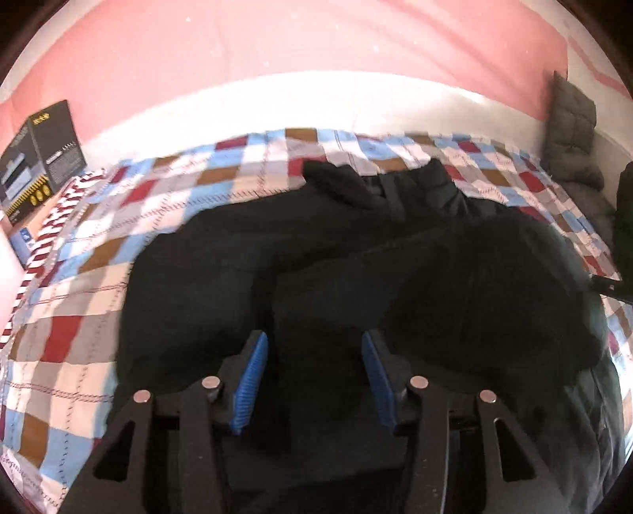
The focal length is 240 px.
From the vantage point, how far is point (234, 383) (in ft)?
0.248

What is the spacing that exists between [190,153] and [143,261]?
15.39 inches

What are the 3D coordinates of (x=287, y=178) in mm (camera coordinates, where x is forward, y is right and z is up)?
(374, -41, 153)

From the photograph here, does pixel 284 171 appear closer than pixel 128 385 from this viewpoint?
No

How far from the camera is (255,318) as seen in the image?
0.500ft

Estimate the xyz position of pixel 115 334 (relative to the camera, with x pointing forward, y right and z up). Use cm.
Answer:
(18.7, -20.6, -6.5)

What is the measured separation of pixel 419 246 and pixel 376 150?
385 millimetres

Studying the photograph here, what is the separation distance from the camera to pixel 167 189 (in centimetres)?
35.1

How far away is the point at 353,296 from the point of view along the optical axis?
0.138 m

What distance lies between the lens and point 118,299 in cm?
21.7

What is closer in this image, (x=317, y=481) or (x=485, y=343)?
(x=317, y=481)

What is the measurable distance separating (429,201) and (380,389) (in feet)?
0.778

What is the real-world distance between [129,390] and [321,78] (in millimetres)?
624

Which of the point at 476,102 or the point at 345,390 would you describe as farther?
the point at 476,102

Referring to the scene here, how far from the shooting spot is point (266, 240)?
19.9 centimetres

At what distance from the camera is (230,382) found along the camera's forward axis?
0.250 feet

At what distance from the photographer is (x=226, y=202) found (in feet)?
1.097

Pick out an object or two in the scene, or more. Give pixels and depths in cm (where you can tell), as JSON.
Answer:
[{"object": "grey quilted cushion", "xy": [573, 131]}, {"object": "checked bedspread", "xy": [79, 276]}, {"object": "black box", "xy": [40, 157]}, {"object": "large black garment", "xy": [356, 269], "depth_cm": 14.7}]
